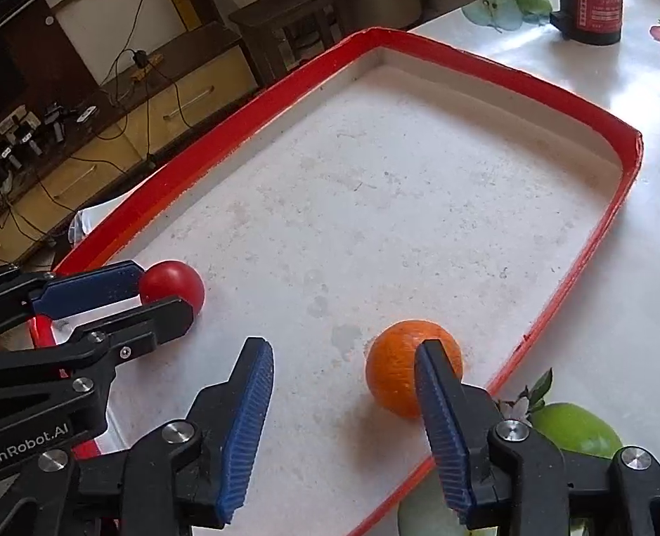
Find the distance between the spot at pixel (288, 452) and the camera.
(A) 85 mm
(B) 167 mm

(B)

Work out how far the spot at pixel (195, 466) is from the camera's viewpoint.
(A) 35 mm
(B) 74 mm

(B)

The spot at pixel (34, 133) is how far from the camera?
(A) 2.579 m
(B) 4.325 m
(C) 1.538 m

(C)

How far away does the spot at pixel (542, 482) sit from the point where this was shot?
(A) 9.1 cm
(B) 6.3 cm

(B)

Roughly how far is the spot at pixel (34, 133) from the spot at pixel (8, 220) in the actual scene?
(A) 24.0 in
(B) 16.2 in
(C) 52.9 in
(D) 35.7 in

(B)

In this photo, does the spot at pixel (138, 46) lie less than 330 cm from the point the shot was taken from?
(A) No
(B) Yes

(B)

